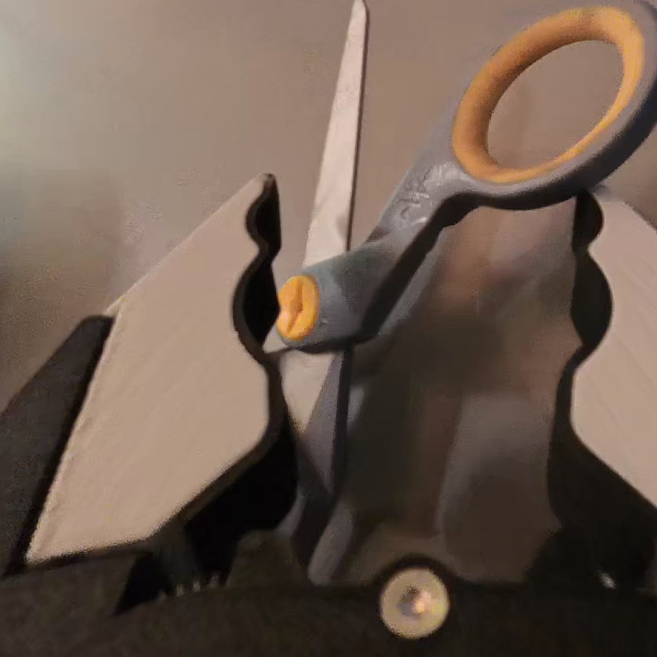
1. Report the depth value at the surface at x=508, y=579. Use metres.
0.140 metres
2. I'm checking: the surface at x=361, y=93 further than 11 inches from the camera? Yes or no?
no
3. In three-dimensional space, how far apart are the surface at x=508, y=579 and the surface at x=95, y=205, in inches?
8.8 inches
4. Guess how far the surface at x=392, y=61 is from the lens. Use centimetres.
20.4 centimetres
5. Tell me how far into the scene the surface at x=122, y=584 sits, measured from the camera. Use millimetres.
67 millimetres
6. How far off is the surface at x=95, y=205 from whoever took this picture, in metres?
0.271 metres
